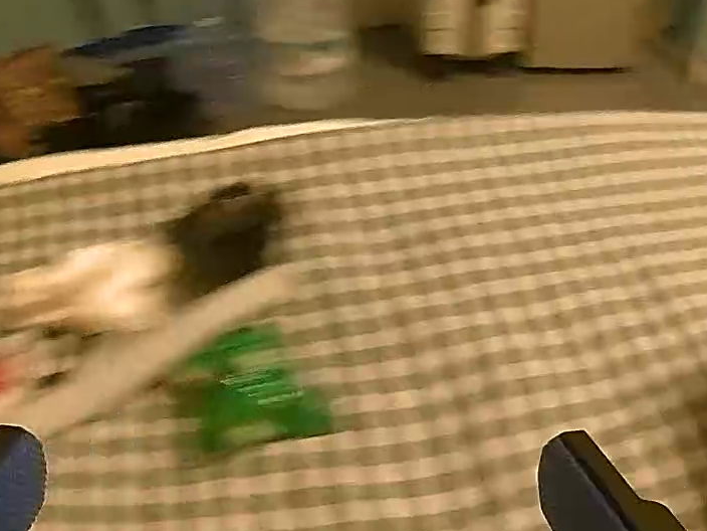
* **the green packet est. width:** 0.065m.
